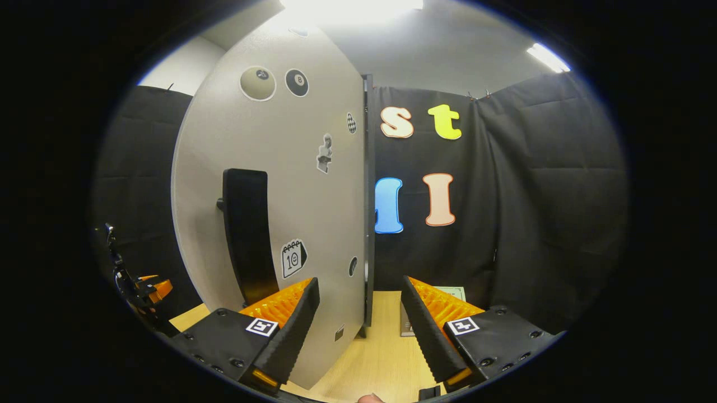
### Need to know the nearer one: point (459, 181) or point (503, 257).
point (503, 257)

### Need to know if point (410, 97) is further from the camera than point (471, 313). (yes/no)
yes

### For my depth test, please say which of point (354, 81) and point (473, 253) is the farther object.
point (473, 253)

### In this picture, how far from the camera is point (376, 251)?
31.9 in

